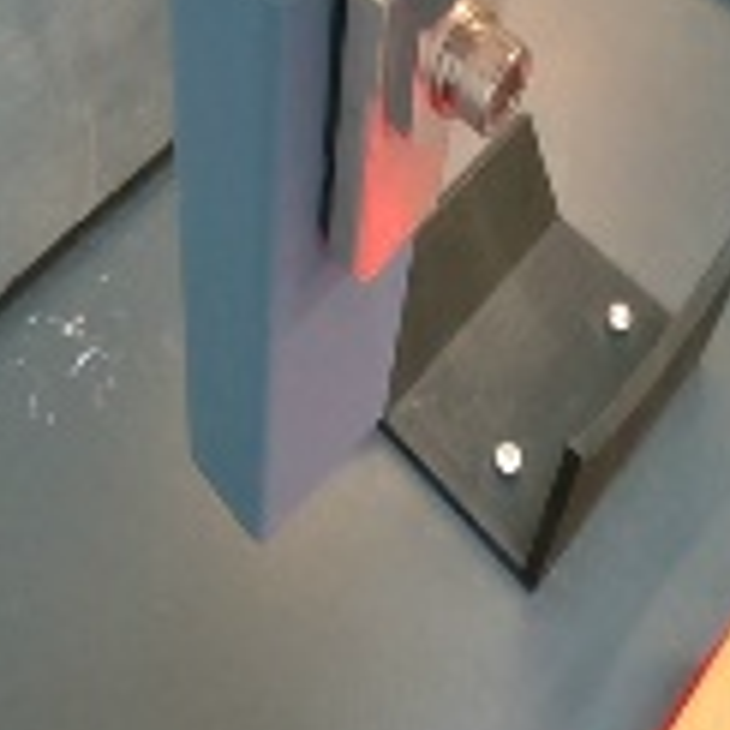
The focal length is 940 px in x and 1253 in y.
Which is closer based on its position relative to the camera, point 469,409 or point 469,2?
point 469,2

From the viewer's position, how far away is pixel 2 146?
15.46 inches

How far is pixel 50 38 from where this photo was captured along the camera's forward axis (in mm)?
404

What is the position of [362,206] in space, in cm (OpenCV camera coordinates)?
(-0.1, -1.8, 14.2)

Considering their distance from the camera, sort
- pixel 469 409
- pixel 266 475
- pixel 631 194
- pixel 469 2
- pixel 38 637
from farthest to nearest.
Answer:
pixel 631 194 → pixel 469 409 → pixel 38 637 → pixel 266 475 → pixel 469 2

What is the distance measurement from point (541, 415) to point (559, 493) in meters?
0.07

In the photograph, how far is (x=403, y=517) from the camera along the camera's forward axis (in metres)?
0.37

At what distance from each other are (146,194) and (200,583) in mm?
154

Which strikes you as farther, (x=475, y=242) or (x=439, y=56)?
(x=475, y=242)

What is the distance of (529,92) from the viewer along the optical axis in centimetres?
48.3

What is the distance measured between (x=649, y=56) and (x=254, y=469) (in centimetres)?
38.3

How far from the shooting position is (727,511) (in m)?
0.39

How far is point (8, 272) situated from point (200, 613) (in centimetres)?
14.5

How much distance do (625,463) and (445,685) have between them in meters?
0.10

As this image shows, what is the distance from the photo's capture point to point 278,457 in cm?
18.2

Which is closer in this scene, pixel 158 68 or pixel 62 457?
pixel 62 457

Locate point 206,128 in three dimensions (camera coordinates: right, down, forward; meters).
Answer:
(-0.025, -0.027, 0.143)

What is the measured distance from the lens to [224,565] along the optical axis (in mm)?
357

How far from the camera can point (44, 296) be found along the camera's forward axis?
1.334ft

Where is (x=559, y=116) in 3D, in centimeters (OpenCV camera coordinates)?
(9.5, -9.3, 47.7)

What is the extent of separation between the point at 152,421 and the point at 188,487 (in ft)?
0.09

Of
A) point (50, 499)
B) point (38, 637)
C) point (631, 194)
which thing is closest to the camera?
point (38, 637)

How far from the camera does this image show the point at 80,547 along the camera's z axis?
356 mm
